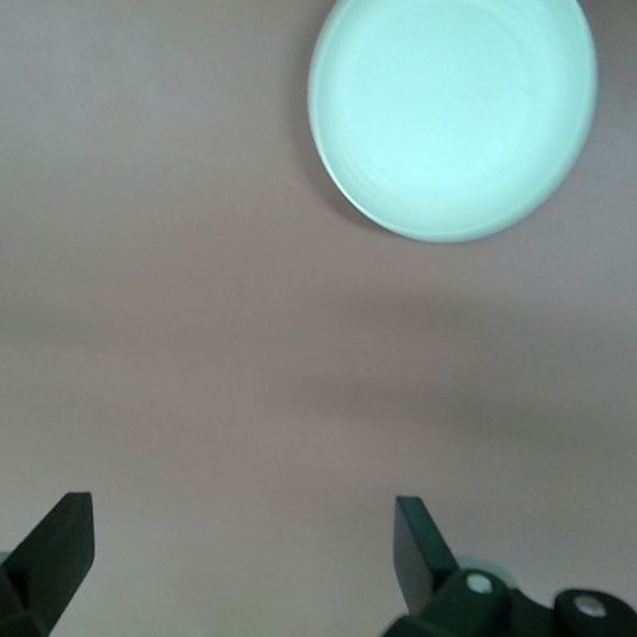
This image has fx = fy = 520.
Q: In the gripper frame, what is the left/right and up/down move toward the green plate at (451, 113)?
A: 0.158m to the right and 0.203m up
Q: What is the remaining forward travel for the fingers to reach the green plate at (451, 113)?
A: around 0.293m
